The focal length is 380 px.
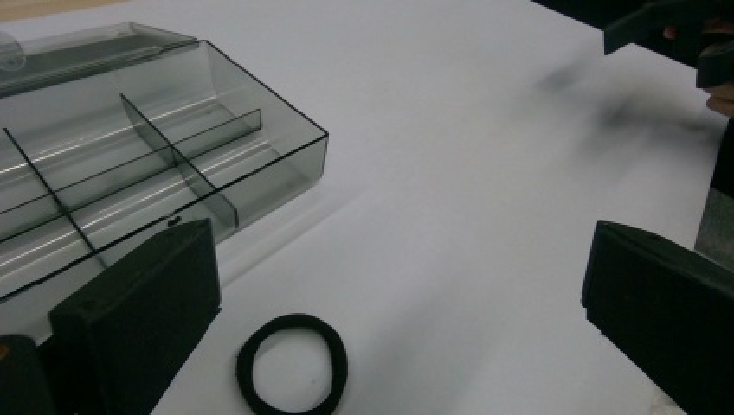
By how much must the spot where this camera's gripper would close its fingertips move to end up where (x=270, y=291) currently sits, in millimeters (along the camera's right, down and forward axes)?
(-59, 36, 81)

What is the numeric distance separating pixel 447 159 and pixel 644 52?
0.39 metres

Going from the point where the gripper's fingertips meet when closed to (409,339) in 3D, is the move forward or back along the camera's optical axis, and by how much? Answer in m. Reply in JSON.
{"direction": "forward", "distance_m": 0.076}

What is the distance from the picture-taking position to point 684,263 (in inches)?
2.51

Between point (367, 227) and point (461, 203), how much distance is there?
7.1cm

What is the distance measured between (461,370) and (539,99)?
285 millimetres

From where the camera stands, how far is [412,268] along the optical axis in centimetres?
21.7

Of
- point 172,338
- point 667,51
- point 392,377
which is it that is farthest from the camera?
point 667,51

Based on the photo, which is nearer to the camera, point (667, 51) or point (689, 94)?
point (689, 94)

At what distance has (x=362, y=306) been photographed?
197 millimetres

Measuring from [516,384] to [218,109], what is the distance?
0.26m

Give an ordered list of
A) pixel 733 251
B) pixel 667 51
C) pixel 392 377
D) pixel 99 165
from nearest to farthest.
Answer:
pixel 392 377 → pixel 99 165 → pixel 733 251 → pixel 667 51

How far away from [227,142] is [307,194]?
6.1 centimetres

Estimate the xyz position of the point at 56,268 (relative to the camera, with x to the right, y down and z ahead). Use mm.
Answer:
(-149, 29, 179)

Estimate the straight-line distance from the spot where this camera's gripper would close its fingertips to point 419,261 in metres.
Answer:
0.11

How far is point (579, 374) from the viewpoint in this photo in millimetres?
193

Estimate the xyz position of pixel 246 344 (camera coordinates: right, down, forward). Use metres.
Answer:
(-0.055, 0.063, 0.171)

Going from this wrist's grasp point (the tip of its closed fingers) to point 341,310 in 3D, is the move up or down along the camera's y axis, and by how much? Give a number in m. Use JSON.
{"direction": "down", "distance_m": 0.046}

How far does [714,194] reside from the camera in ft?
1.02

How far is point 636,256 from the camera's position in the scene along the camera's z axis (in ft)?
0.22

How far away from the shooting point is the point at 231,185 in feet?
0.57

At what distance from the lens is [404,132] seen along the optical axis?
297mm

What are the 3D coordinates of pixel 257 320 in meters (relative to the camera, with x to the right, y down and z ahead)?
(-0.054, 0.055, 0.183)

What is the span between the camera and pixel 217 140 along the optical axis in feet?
0.76

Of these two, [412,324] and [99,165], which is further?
[99,165]

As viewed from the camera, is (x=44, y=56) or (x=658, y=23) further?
(x=658, y=23)

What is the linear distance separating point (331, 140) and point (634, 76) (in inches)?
15.04
